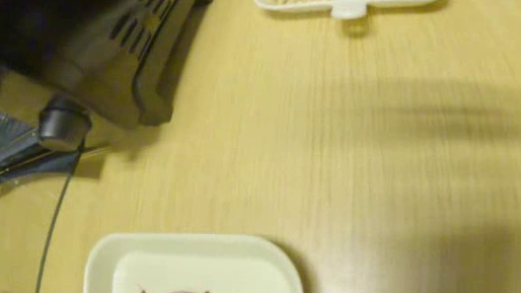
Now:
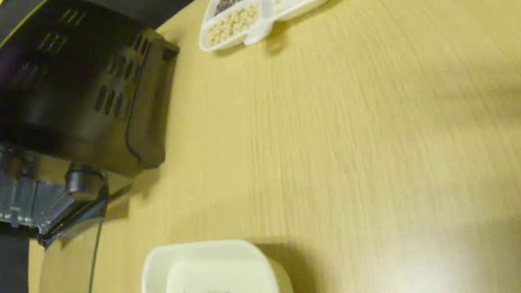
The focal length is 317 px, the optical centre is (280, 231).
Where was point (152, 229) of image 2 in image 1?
[135, 200]
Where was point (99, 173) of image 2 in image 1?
[86, 116]
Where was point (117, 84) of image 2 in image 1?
[143, 15]
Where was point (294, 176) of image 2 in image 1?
[368, 184]
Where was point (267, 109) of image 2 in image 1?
[339, 95]
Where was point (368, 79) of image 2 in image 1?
[468, 103]
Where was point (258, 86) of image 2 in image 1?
[327, 64]
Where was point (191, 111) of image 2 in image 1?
[222, 69]
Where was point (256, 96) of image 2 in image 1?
[323, 74]
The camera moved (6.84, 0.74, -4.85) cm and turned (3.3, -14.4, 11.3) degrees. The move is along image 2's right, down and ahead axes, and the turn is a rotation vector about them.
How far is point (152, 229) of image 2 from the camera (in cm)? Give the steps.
Match in image 1: (135, 200)
Lens distortion: too large to triangulate
Estimated depth ≈ 27.7 cm
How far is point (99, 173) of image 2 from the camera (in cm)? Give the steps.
Match in image 1: (86, 116)
Lens distortion: too large to triangulate
Estimated depth ≈ 23.5 cm
